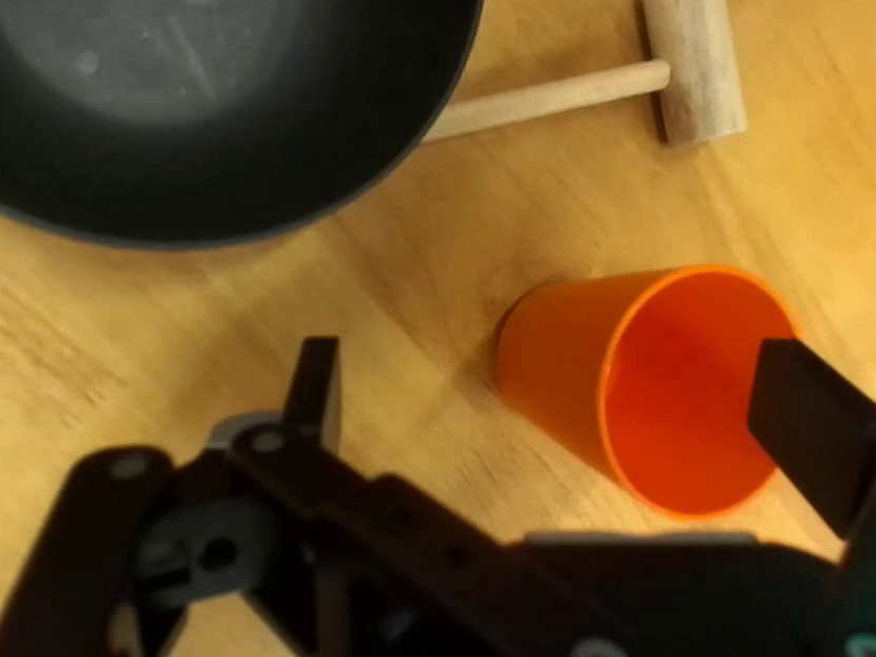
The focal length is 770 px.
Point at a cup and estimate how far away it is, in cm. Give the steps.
Pixel: (561, 354)
Edge pixels: (623, 484), (656, 271)
Size in the image = sqrt((656 - 623)**2 + (484 - 271)**2) = 216 px
True size ~ 6.6 cm
Distance = focal length * true size / size in the image = 770 * 6.6 / 216 = 23.5 cm
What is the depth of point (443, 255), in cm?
28.5
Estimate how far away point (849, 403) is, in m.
0.128
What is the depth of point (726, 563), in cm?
9.2
